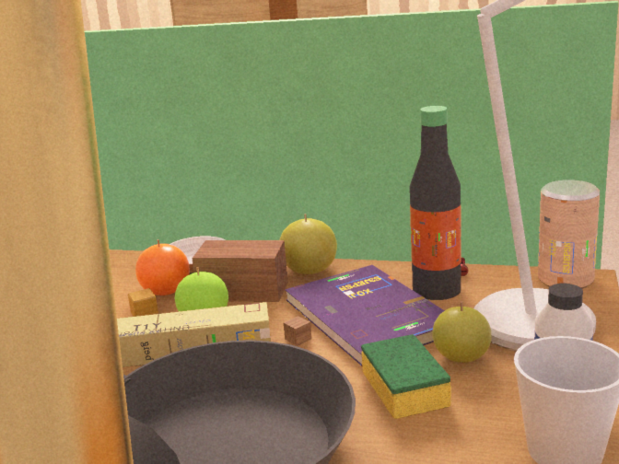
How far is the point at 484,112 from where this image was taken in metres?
1.27

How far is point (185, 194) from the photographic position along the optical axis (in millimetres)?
1475

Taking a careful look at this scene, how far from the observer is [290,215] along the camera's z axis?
4.706 ft

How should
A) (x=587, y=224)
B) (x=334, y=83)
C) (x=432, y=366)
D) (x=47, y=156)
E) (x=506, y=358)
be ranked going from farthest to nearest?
(x=334, y=83) → (x=587, y=224) → (x=506, y=358) → (x=432, y=366) → (x=47, y=156)

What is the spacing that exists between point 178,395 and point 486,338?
1.048ft

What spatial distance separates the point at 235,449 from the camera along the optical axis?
2.316 feet

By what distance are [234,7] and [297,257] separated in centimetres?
163.0

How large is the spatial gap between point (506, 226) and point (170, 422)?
773 millimetres

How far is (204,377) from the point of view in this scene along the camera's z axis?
0.80m

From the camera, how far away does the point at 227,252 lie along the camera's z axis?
0.99m

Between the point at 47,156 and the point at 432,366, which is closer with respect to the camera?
the point at 47,156

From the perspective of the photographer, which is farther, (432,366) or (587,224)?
(587,224)

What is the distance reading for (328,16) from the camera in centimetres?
237.4

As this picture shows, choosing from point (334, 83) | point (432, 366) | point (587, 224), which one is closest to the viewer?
point (432, 366)

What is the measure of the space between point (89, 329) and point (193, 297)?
511 mm

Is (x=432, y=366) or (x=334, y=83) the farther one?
(x=334, y=83)

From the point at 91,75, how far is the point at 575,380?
3.489ft

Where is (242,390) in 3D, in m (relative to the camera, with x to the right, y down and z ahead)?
(-0.068, 0.163, 0.795)

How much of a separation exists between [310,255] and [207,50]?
0.52 meters

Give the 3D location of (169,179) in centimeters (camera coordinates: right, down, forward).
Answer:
(-26.7, -9.9, 147.3)

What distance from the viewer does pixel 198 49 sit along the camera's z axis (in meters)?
1.36

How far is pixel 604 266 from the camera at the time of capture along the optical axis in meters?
2.70

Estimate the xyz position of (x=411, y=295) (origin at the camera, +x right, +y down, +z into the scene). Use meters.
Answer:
(0.122, 0.076, 0.944)
